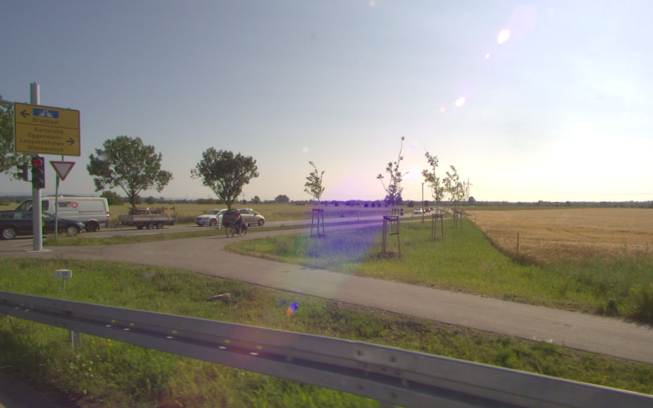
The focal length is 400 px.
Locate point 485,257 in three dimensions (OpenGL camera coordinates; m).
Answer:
(7.20, -2.31, -17.51)

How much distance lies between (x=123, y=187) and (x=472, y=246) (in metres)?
39.8

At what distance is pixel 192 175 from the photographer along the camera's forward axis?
179 ft

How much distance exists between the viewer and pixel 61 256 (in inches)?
533

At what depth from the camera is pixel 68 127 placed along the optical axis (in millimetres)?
16109

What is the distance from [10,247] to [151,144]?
32.9m

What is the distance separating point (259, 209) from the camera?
256ft

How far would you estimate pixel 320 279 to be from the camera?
11.6 meters

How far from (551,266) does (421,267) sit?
16.3ft

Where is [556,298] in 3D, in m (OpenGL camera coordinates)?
(6.22, -2.45, -10.31)

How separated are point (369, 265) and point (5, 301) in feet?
34.7

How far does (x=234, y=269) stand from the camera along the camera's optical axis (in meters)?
12.6

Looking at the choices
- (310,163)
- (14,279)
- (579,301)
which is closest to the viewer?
(14,279)

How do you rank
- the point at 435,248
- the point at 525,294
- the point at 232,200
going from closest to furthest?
the point at 525,294 < the point at 435,248 < the point at 232,200

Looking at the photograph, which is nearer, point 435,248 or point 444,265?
point 444,265

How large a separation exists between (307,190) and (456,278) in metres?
15.6

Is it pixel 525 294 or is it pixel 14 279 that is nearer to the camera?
pixel 14 279

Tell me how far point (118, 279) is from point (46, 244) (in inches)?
368

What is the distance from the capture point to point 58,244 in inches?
702

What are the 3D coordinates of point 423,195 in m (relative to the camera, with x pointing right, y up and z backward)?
(10.95, 0.93, -43.92)

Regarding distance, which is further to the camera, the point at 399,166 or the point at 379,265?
the point at 399,166

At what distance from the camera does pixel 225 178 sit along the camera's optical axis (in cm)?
5461

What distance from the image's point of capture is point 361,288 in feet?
34.7
